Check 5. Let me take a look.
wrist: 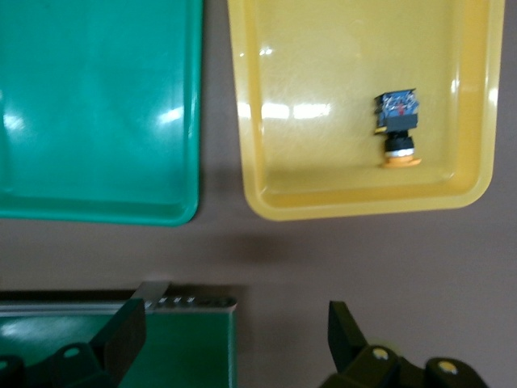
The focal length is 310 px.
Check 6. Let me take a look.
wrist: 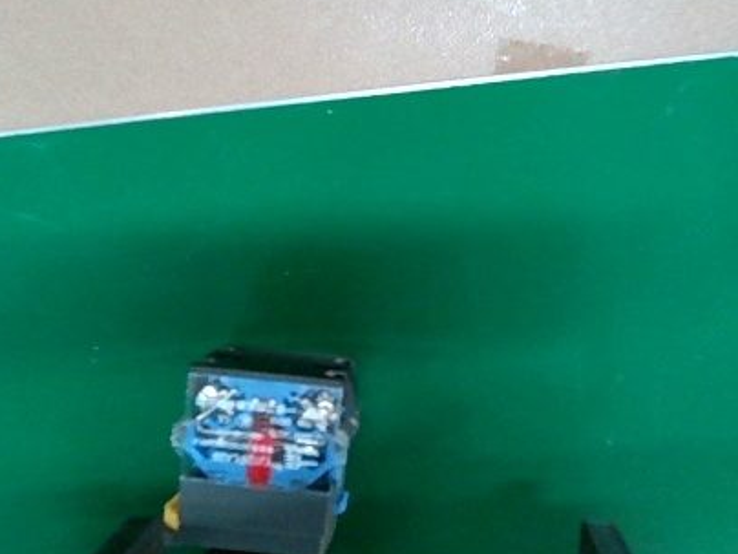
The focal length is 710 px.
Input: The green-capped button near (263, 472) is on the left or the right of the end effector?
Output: left
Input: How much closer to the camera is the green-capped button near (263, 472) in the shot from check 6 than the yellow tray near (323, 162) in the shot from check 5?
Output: 21.7 centimeters
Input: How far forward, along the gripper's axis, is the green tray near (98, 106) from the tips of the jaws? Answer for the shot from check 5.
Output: approximately 19.9 centimeters
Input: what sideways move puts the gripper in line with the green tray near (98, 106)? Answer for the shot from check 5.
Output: 16.7 centimeters to the left
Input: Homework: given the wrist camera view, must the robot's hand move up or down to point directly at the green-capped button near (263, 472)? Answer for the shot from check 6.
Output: up
